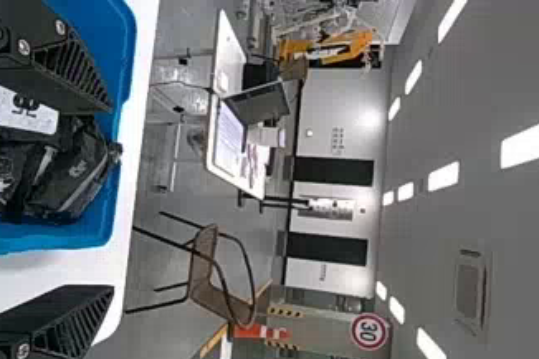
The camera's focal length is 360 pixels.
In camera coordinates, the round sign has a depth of 4.53 meters.
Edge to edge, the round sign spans 0.43 meters.
